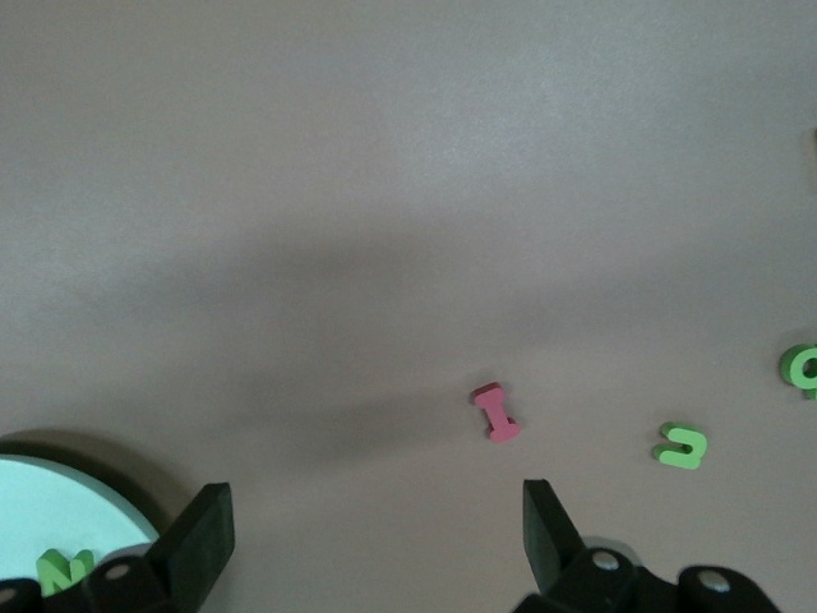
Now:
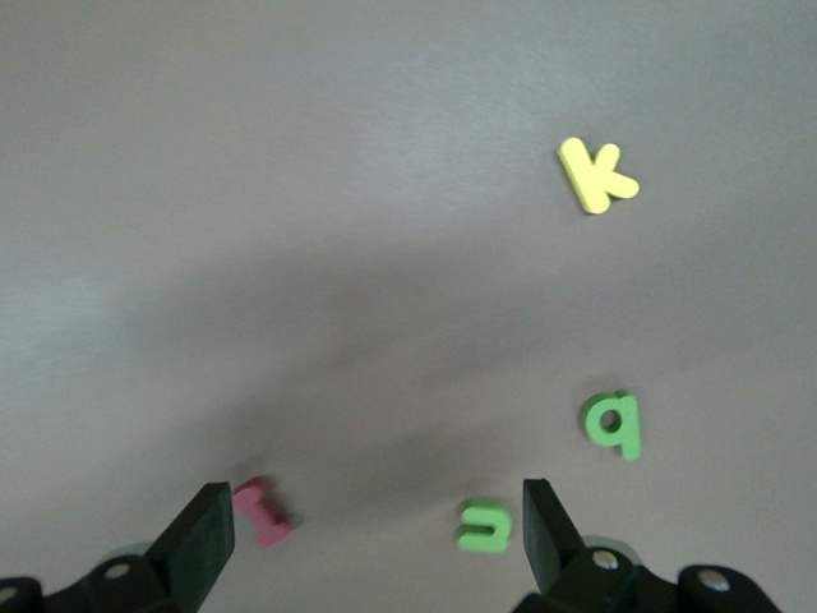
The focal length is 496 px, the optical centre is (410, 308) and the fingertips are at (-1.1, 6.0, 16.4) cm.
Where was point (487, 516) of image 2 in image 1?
[687, 437]
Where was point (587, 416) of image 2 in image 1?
[792, 362]
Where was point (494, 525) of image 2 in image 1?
[694, 445]
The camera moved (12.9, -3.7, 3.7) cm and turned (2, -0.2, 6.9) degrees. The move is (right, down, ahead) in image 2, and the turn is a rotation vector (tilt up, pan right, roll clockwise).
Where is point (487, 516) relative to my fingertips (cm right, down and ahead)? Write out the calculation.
Match in image 1: (687, 437)
Lens distortion: small
Corrected for the turn = (687, 437) rotated by (-2, 0.2, -6.9) degrees = (706, 421)
Parallax in x = 706 - 487 = 219 px
Pixels from centre = 706 - 410 = 296 px
Depth = (focal length * move right - pixels from centre * move ahead) / parallax = (496 * 12.9 - 296 * 3.7) / 219 = (6398.4 - 1095.2) / 219 = 5303.2 / 219 = 24.2 cm
Right of the camera = (x - centre x) * depth / focal length = (487 - 410) * 24.2 / 496 = 3.8 cm
Down from the camera = (y - centre y) * depth / focal length = (516 - 308) * 24.2 / 496 = 10.1 cm
From the fingertips = (right, down, depth) - fingertips = (3.8, 10.1, 24.2) - (-1.1, 6.0, 16.4) = (4.9, 4.1, 7.8) cm
Is that point where the fingertips would close? no
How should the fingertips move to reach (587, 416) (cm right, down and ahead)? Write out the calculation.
Match in image 1: (792, 362)
Lens distortion: small
Corrected for the turn = (792, 362) rotated by (-2, 0.2, -6.9) degrees = (801, 333)
Parallax in x = 801 - 587 = 214 px
Pixels from centre = 801 - 410 = 391 px
Depth = (focal length * move right - pixels from centre * move ahead) / parallax = (496 * 12.9 - 391 * 3.7) / 214 = (6398.4 - 1446.7) / 214 = 4951.7 / 214 = 23.1 cm
Right of the camera = (x - centre x) * depth / focal length = (587 - 410) * 23.1 / 496 = 8.2 cm
Down from the camera = (y - centre y) * depth / focal length = (416 - 308) * 23.1 / 496 = 5.0 cm
From the fingertips = (right, down, depth) - fingertips = (8.2, 5.0, 23.1) - (-1.1, 6.0, 16.4) = (9.3, -1.0, 6.7) cm
Is that point where the fingertips would close? no
